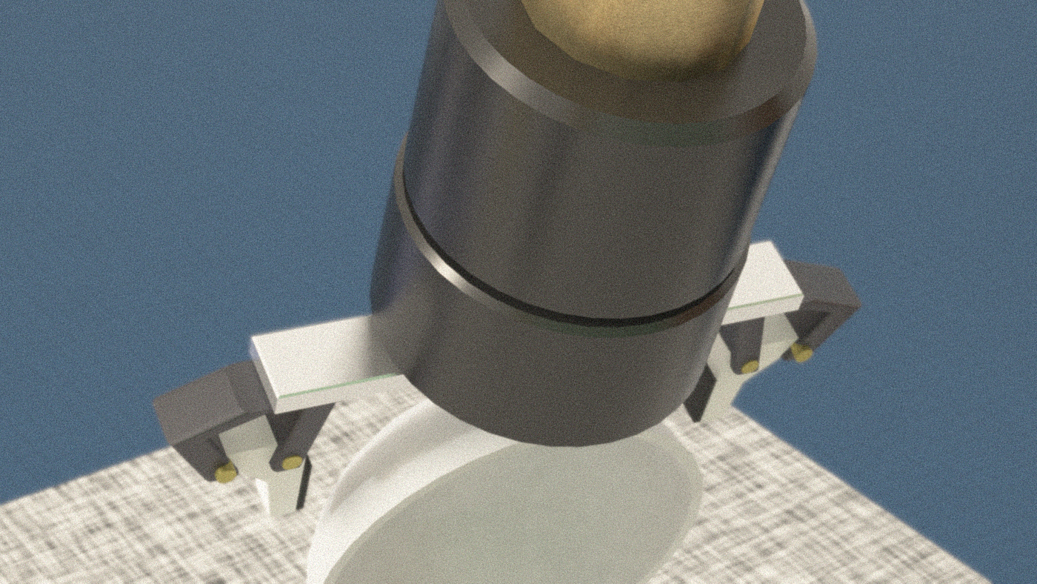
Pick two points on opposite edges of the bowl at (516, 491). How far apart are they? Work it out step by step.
Physical size ≈ 9.3 cm
Endpoints: (332, 491), (702, 491)
Size in pixels = 702 - 332 = 370 px
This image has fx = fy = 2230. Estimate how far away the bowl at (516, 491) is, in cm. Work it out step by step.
Distance = focal length · physical size / size in pixels = 2230 · 9.3 / 370 = 56.1 cm
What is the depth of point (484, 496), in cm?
57.5
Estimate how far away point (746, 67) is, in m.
0.420
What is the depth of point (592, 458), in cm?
56.8
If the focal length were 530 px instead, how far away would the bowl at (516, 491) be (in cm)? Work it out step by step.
Distance = focal length · physical size / size in pixels = 530 · 9.3 / 370 = 13.3 cm
